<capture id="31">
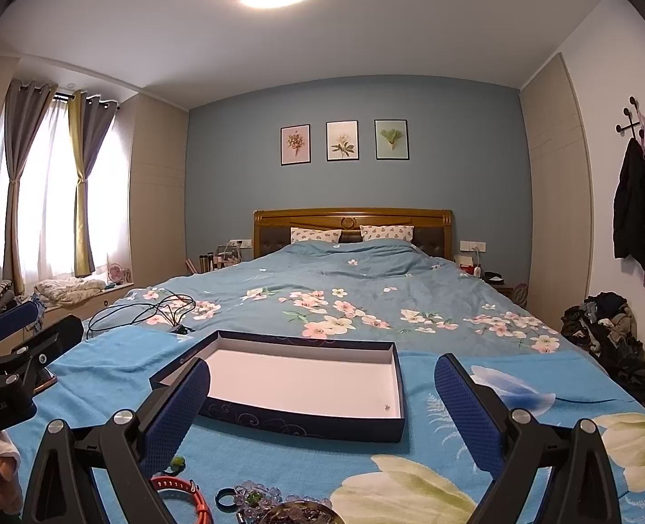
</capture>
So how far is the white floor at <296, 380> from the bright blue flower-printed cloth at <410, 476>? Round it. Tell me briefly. About 0.2 m.
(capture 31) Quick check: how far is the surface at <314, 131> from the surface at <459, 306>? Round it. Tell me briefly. Roughly 2.1 m.
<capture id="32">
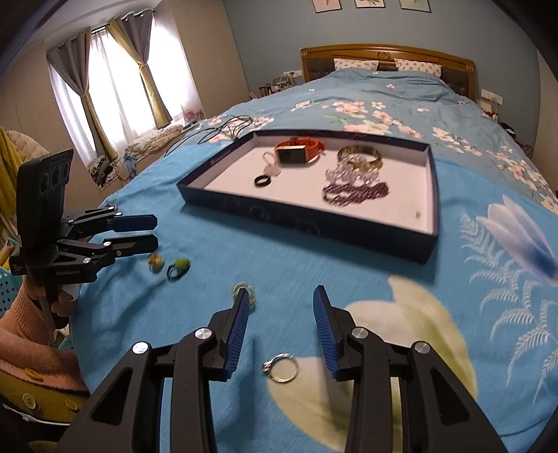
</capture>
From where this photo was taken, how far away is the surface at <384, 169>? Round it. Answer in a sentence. That's 0.2 m.
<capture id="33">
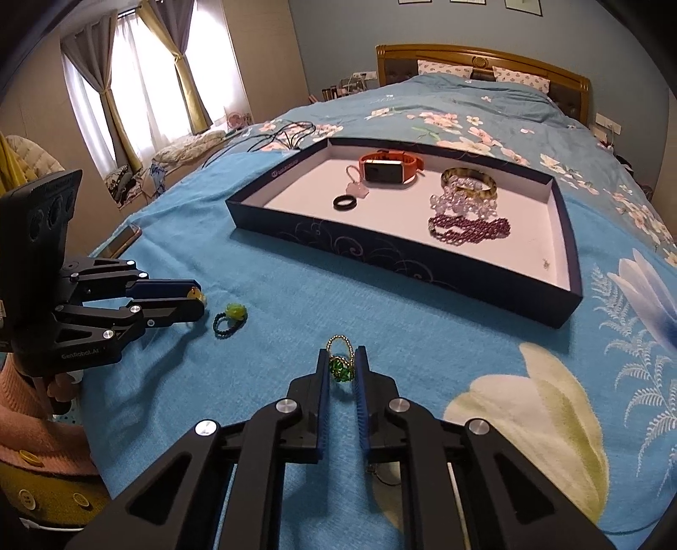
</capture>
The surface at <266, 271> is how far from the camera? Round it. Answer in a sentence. The depth is 0.2 m.
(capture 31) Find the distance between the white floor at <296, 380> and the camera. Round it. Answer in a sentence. The camera is 0.3 m from the white floor at <296, 380>.
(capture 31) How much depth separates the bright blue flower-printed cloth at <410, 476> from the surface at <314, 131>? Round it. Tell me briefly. Estimated 2.2 m.
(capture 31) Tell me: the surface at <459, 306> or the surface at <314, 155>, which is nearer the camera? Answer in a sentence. That's the surface at <459, 306>.
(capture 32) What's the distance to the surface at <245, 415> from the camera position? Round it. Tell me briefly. About 0.1 m.
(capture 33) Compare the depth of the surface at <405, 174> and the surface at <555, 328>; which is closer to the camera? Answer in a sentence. The surface at <555, 328> sits closer.
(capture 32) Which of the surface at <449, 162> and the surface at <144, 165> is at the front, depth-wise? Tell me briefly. Closer: the surface at <449, 162>
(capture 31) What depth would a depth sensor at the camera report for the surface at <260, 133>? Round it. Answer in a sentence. The depth is 2.5 m.
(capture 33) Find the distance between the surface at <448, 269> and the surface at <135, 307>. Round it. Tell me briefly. Around 0.2 m.
